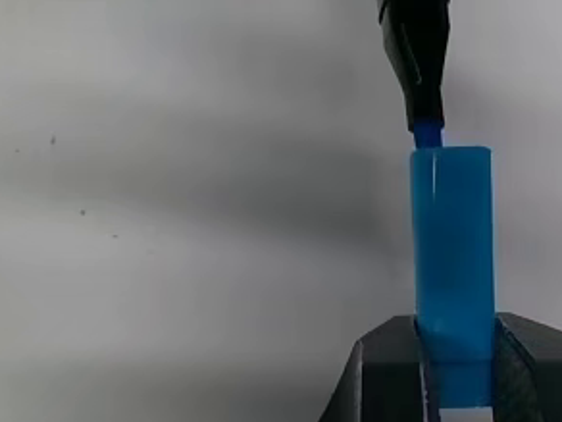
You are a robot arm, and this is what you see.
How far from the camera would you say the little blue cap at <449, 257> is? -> The depth is 0.097 m.
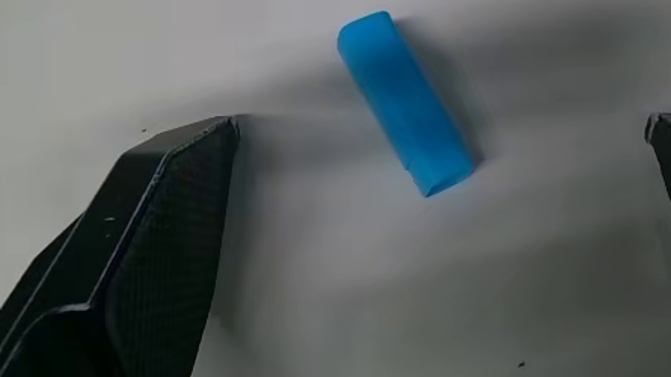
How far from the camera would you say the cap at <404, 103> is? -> The depth is 0.103 m.
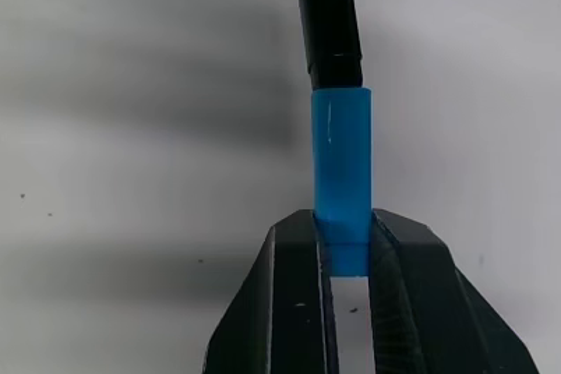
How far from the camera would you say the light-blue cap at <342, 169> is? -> The depth is 0.094 m.
